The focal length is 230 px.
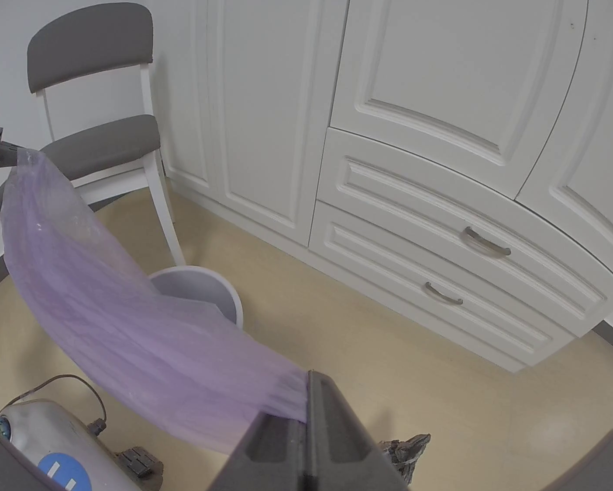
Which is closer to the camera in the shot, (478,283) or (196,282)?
(196,282)

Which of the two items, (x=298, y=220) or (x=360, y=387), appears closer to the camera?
(x=360, y=387)

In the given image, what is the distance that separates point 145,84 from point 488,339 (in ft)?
4.058

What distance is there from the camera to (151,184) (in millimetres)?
396

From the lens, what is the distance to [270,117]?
51.7cm

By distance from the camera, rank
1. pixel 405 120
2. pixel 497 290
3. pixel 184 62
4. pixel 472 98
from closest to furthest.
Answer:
pixel 472 98
pixel 405 120
pixel 497 290
pixel 184 62

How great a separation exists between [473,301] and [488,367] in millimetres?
288

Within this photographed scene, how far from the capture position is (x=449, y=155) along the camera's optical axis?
362 millimetres

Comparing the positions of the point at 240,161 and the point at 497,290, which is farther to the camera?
the point at 240,161

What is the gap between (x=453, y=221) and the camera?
0.412 m

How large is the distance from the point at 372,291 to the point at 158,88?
1.059m

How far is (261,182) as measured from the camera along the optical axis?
25.84 inches

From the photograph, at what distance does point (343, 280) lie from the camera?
0.708 m

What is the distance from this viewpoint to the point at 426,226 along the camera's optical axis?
1.501ft

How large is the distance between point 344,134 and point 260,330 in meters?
0.515

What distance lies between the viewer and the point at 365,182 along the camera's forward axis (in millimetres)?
479

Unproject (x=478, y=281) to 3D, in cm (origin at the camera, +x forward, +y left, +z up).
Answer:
(44.5, -40.1, -7.9)

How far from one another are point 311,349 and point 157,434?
421mm

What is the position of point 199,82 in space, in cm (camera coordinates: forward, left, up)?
(55.8, 31.8, 49.4)

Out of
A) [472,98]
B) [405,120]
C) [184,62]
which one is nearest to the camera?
[472,98]

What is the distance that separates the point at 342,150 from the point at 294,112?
5.71 inches

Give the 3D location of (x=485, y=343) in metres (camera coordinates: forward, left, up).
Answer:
(0.516, -0.522, -0.276)

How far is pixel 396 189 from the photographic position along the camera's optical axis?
449 mm
